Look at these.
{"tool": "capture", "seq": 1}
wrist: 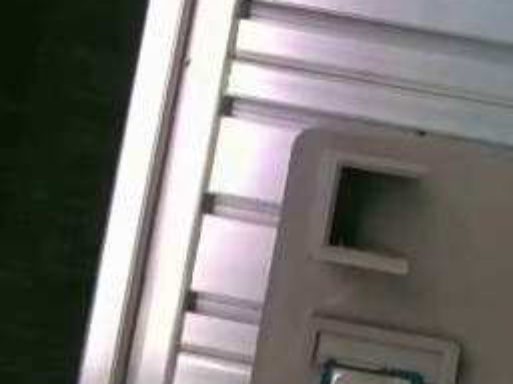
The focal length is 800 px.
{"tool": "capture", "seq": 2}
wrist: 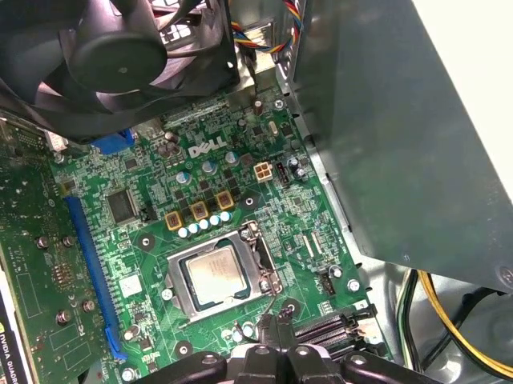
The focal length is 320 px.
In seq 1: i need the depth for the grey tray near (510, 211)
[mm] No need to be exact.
306 millimeters.

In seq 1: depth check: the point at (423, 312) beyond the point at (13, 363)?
No.

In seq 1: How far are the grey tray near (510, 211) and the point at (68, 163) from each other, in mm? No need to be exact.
962 millimeters.

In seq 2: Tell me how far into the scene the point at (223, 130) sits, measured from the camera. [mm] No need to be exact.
222 millimeters.

